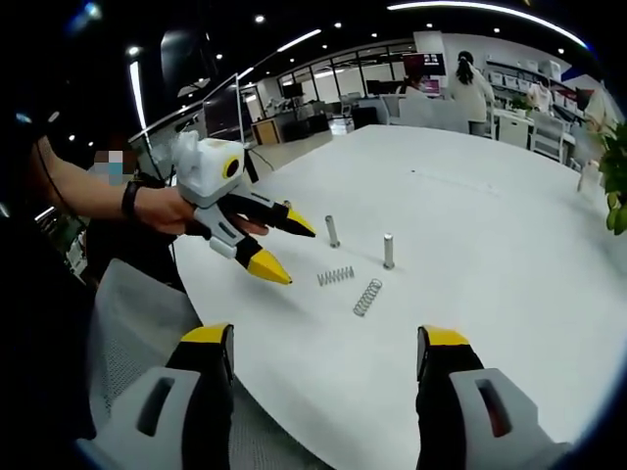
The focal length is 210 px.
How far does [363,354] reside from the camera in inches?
7.98

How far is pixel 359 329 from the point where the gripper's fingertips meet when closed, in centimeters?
12.0

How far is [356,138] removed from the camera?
884mm

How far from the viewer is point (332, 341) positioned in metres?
0.225

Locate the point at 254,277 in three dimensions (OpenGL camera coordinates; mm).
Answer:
(-115, -65, -338)

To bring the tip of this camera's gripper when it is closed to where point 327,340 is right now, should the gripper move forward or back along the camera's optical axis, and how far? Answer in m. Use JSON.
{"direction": "forward", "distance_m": 0.102}

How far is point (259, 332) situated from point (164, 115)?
670.4 centimetres

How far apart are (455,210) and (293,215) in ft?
1.027

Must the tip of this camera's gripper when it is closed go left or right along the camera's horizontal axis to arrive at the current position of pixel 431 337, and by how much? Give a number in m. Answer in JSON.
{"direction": "right", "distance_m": 0.049}

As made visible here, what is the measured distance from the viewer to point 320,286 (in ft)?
0.962

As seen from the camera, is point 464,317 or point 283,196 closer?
point 464,317

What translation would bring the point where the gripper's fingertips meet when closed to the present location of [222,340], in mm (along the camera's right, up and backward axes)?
(-53, 12, 40)

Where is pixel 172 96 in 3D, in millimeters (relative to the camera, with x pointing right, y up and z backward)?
(-3902, 3750, -3375)

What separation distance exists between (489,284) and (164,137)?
267.73 inches

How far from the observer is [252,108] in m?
4.891

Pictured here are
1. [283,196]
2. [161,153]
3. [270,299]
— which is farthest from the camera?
[161,153]

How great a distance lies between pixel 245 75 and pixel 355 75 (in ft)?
10.415

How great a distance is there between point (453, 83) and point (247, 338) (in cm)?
271.0

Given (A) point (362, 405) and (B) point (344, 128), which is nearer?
(A) point (362, 405)

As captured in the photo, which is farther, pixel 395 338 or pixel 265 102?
pixel 265 102

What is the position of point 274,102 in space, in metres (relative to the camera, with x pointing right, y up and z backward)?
(-1.250, 3.650, -4.557)

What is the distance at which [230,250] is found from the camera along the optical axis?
0.202 m

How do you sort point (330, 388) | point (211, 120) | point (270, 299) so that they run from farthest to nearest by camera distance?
point (211, 120) > point (270, 299) > point (330, 388)

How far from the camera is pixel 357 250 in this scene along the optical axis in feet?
1.091

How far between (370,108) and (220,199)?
15.555 feet

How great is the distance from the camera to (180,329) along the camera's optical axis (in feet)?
0.921

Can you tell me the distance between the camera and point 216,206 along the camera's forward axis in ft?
0.714
